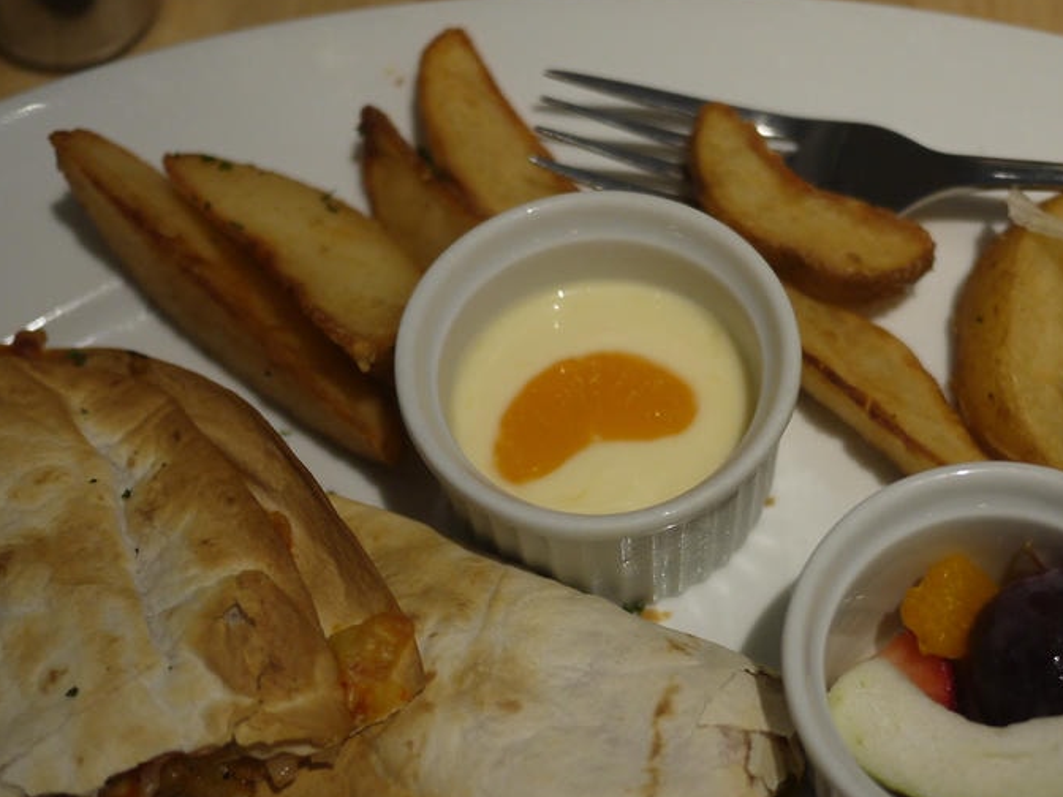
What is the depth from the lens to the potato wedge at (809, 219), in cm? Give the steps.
Opposite edges: (692, 128), (928, 272)
Real span across the view ~ 5.0 cm
Apparent span = sqrt((928 - 692)**2 + (272 - 128)**2) = 276 px
Focal length ~ 2190 px
Depth = focal length * real span / apparent span = 2190 * 5.0 / 276 = 39.7 cm
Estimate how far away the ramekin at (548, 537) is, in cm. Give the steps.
Opposite edges: (621, 193), (621, 606)
Real span across the view ~ 7.2 cm
Apparent span = 606 - 193 = 413 px
Depth = focal length * real span / apparent span = 2190 * 7.2 / 413 = 38.2 cm
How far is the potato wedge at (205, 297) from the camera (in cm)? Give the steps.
Opposite edges: (51, 134), (397, 464)
Real span across the view ~ 8.7 cm
Apparent span = sqrt((397 - 51)**2 + (464 - 134)**2) = 478 px
Depth = focal length * real span / apparent span = 2190 * 8.7 / 478 = 39.9 cm
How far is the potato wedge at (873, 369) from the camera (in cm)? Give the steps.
Opposite edges: (787, 290), (983, 459)
Real span across the view ~ 4.7 cm
Apparent span = sqrt((983 - 787)**2 + (459 - 290)**2) = 259 px
Depth = focal length * real span / apparent span = 2190 * 4.7 / 259 = 39.7 cm
